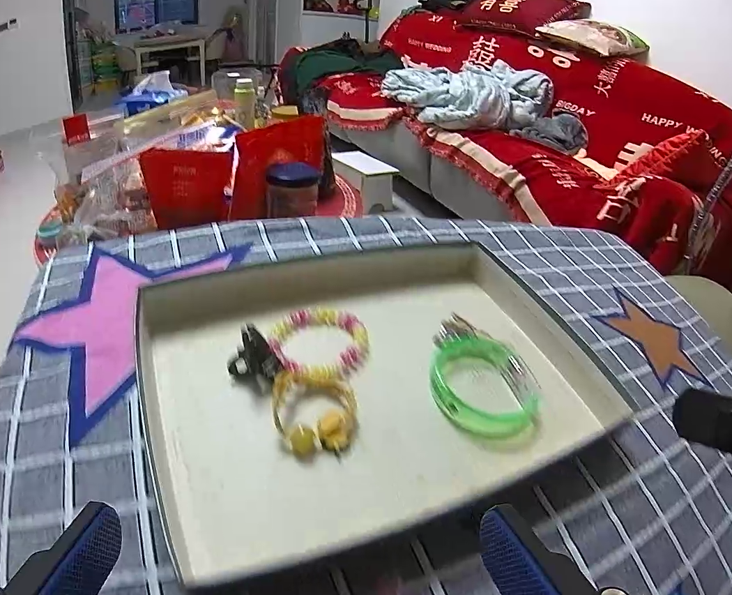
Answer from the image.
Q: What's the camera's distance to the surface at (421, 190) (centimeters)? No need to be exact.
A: It's roughly 195 cm from the lens.
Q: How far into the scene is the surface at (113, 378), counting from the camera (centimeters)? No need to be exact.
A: Roughly 24 cm from the viewpoint.
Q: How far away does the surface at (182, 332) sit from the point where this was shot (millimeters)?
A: Somewhere near 285 mm.
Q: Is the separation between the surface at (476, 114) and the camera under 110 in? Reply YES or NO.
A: YES.
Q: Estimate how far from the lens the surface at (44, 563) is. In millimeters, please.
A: Roughly 56 mm from the viewpoint.
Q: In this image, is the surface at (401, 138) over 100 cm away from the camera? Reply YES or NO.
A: YES.
